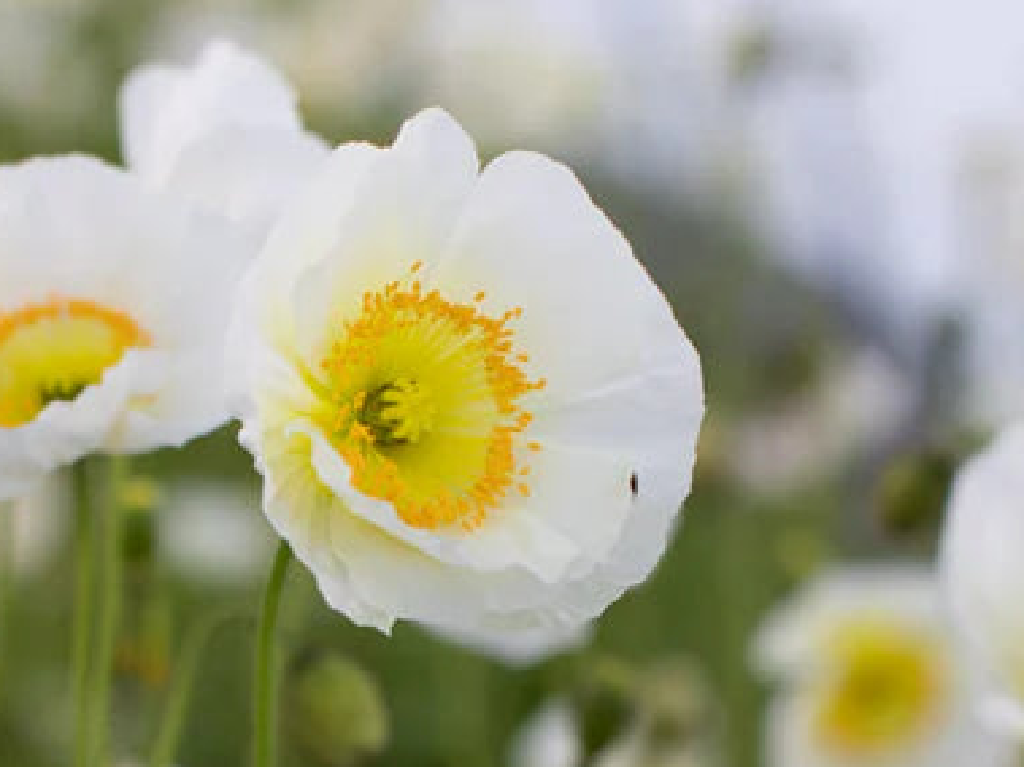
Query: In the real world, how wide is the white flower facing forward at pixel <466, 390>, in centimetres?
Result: roughly 6.9 cm
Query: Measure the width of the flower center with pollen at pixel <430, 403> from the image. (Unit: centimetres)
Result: roughly 3.4 cm
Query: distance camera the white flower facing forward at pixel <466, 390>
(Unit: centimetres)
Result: roughly 53.9 cm
